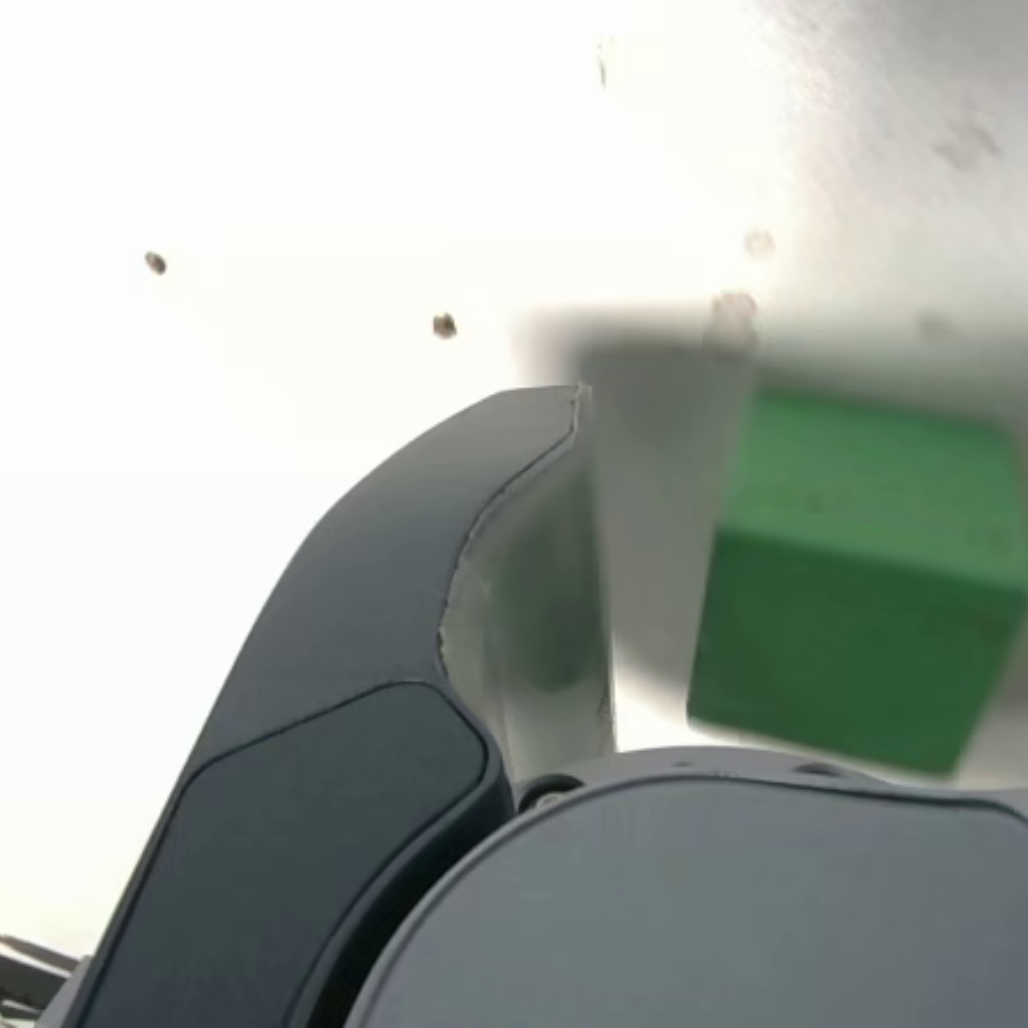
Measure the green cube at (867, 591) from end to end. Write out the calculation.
Physical span ≈ 5.3 cm
Endpoints: (836, 751), (904, 411)
Span in the image = √((904 − 836)² + (751 − 411)²) = 347 px
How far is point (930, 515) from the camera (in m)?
0.12
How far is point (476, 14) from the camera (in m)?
0.13
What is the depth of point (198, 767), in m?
0.07
